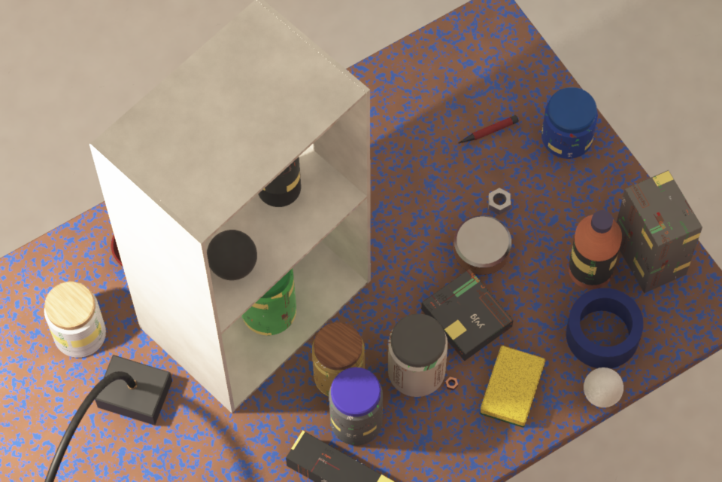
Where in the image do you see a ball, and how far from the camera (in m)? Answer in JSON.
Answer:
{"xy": [232, 254], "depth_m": 2.622}

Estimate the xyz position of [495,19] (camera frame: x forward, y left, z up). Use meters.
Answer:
(3.183, -0.211, 0.349)

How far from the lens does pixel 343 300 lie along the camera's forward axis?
2975 mm

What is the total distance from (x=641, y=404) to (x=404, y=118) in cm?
98.1

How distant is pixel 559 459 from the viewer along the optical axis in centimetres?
377.3

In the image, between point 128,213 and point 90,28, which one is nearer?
point 128,213

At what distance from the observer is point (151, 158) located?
7.978 feet

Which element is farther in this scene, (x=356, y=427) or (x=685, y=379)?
(x=685, y=379)

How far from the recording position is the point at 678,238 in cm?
284.0

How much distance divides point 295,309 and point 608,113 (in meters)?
1.334

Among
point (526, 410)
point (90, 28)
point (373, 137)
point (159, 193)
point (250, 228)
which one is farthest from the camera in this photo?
point (90, 28)

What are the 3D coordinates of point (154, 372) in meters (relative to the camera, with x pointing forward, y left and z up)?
(2.895, 0.296, -0.188)

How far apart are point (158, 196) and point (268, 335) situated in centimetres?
58.4

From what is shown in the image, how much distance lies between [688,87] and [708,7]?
0.197 meters

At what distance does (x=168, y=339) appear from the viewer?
2876 mm

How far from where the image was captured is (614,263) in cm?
293.8

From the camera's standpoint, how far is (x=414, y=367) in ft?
9.237

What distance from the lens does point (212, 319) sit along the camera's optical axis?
260.1cm

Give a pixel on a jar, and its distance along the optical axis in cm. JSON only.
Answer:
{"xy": [74, 319], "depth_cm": 284.6}
